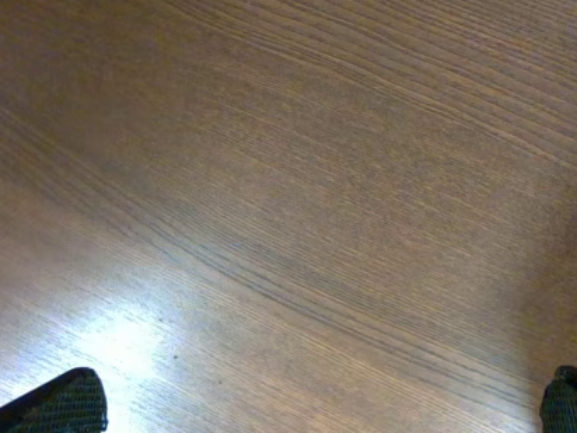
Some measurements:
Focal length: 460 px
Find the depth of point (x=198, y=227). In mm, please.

About 350 millimeters from the camera.

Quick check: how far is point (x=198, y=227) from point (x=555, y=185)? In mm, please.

Approximately 248 millimeters.

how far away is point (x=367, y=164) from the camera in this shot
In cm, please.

About 30.3 centimeters from the camera.

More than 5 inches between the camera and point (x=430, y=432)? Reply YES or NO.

YES

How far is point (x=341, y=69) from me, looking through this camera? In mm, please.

The camera is 300 millimeters from point (x=341, y=69).

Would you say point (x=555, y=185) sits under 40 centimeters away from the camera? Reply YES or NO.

YES

